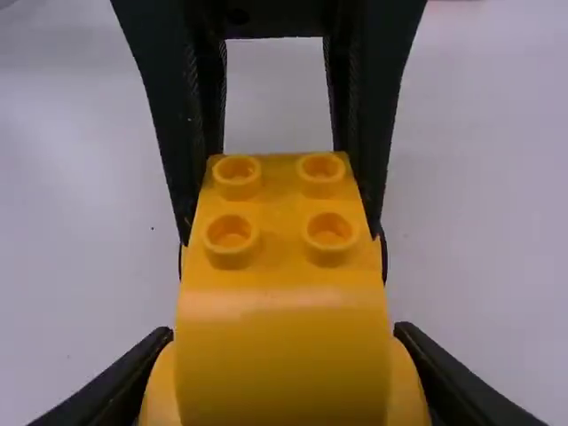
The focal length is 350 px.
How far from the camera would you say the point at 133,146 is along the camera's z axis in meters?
0.186

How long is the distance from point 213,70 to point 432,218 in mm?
104

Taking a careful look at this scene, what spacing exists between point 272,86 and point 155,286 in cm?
16.0

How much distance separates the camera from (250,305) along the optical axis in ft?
0.191

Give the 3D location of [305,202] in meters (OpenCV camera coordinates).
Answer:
(0.004, -0.003, 0.072)

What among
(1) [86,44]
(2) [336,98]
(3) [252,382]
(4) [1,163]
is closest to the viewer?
(3) [252,382]

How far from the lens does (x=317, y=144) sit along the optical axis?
7.29 inches

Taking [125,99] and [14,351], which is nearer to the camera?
[14,351]

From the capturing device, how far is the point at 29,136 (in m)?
0.196

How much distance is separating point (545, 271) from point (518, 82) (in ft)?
0.542

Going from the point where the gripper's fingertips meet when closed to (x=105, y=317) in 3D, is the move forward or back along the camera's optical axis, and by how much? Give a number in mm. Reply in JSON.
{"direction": "forward", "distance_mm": 22}

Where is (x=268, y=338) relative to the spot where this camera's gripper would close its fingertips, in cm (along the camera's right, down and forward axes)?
(-0.3, -1.5, -3.9)

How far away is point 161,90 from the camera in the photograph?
68 mm

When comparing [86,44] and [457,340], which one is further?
[86,44]

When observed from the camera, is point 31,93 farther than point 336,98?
Yes

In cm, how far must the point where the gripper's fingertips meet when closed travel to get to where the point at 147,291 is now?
5.8

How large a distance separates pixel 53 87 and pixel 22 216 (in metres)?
0.132

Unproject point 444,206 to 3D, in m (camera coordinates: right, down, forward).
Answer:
(0.069, -0.005, 0.151)

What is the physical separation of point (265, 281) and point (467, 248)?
0.345 ft

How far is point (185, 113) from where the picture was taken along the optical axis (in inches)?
2.75

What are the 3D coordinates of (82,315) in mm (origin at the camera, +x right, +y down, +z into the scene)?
(-69, 34, 118)

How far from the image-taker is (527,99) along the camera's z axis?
0.709ft

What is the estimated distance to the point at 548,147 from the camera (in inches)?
7.11

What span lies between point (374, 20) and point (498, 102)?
0.189 meters

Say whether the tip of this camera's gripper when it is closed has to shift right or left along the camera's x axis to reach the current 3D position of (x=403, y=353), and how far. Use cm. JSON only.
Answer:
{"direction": "right", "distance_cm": 2.4}

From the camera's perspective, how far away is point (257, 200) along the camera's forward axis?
73 mm

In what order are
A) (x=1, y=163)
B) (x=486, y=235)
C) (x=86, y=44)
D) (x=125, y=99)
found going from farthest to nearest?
(x=86, y=44), (x=125, y=99), (x=1, y=163), (x=486, y=235)
